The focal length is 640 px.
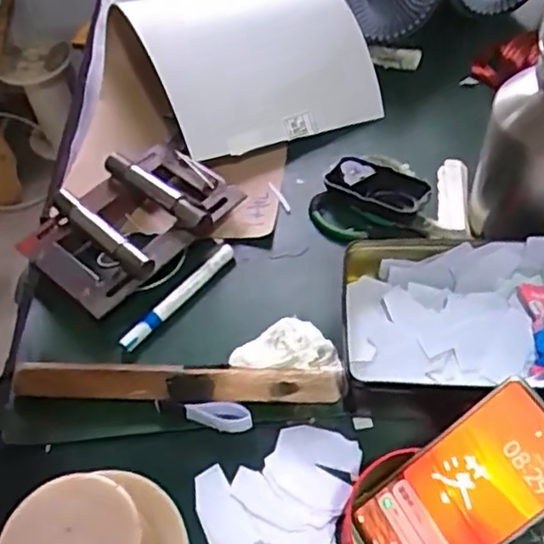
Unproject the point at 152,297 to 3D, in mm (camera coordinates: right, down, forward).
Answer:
(-117, 24, 633)

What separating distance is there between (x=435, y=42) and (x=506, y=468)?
0.644 metres

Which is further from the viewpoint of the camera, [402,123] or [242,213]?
[402,123]

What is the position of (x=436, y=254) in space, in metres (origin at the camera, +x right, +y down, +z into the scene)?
(0.151, -0.016, 0.581)

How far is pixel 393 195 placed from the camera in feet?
2.159

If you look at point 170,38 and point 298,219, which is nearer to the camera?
point 298,219

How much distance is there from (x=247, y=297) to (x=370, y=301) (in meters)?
0.124

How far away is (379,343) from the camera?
1.780 feet

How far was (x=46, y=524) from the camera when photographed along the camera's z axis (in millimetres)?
366

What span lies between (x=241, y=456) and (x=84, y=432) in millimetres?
137

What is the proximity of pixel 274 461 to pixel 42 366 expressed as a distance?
219 mm

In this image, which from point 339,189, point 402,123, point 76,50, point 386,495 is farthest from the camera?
point 76,50

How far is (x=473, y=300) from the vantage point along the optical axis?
55.9 centimetres

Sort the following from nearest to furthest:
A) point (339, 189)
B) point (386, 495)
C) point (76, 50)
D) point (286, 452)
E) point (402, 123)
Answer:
point (386, 495), point (286, 452), point (339, 189), point (402, 123), point (76, 50)

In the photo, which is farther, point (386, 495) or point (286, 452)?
point (286, 452)

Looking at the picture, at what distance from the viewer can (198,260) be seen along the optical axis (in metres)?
0.648

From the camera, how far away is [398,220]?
0.650 metres

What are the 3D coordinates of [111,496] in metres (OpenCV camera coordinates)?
(-0.091, 0.127, 0.371)

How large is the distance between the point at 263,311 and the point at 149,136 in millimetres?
322

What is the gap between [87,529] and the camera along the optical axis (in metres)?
0.362

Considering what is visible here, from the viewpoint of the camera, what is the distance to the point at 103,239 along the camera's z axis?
0.651 m

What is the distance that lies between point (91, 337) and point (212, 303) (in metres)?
0.120

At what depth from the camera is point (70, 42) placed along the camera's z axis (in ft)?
4.861
